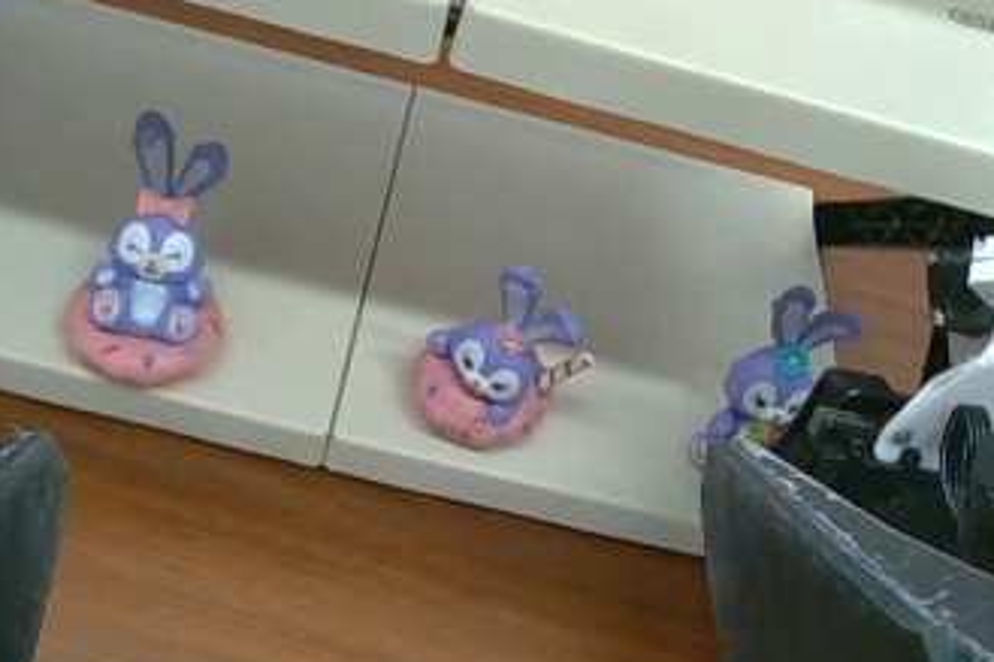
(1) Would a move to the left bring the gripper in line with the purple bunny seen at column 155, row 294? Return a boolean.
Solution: True
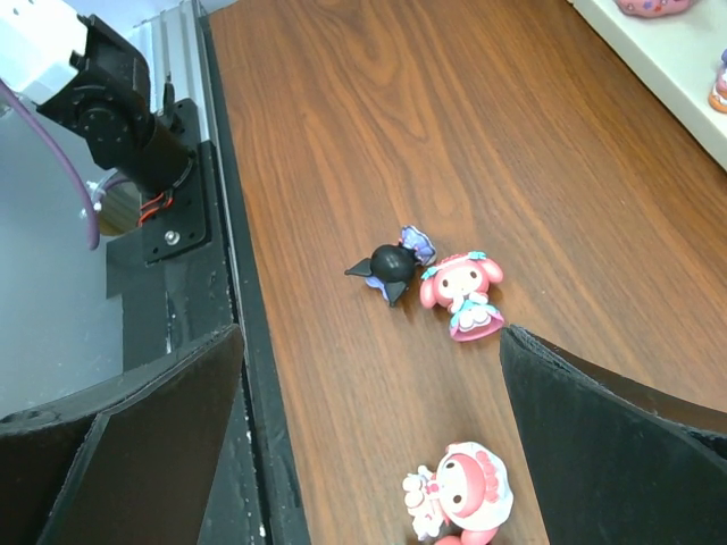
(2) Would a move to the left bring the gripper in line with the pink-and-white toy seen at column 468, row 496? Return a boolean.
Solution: False
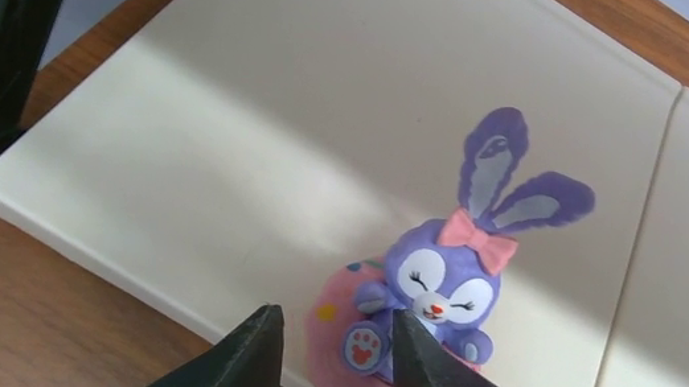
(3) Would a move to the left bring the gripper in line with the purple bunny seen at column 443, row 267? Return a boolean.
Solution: False
